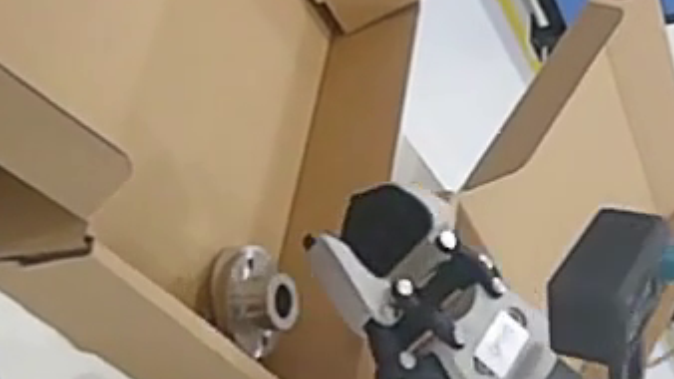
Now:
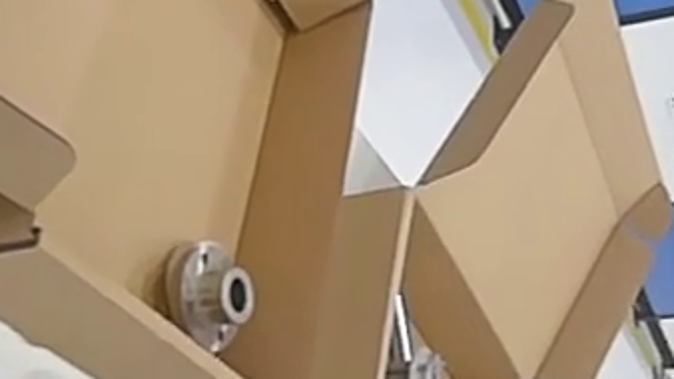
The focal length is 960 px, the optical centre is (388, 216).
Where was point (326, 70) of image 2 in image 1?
[372, 74]
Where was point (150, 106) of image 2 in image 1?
[195, 107]
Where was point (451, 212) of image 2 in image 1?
[494, 217]
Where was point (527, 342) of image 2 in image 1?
hidden
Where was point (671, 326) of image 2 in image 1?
out of view
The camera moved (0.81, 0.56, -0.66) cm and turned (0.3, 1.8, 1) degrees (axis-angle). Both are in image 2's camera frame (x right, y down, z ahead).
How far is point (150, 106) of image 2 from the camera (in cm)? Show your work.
In image 1: (195, 107)
Lens distortion: small
Without the rotation = (195, 107) rotated by (-0.3, -1.8, -1) degrees = (162, 115)
Parallax in x = 162 - 150 = 12 px
Pixels from centre = 162 - 388 = -226 px
Depth = (focal length × move right - pixels from centre × move ahead) / parallax = (960 × 0.81 - (-226) × (-0.66)) / 12 = (777.6 - 149.16) / 12 = 628.44 / 12 = 52.4 cm
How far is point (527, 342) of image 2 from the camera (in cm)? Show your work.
In image 1: hidden, so can't triangulate
Depth ≈ 87.0 cm
